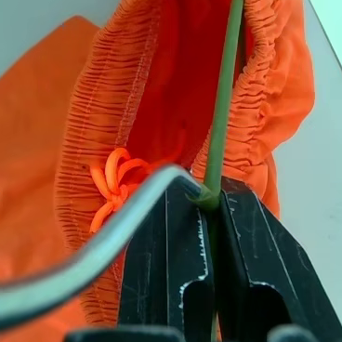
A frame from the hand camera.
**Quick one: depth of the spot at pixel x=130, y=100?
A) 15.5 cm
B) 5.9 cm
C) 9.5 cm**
A

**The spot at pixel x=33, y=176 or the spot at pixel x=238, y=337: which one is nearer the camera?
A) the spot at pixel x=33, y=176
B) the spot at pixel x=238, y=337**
B

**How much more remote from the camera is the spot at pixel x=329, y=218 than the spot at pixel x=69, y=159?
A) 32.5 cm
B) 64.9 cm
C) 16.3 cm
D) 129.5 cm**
C

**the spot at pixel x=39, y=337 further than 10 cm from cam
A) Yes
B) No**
A

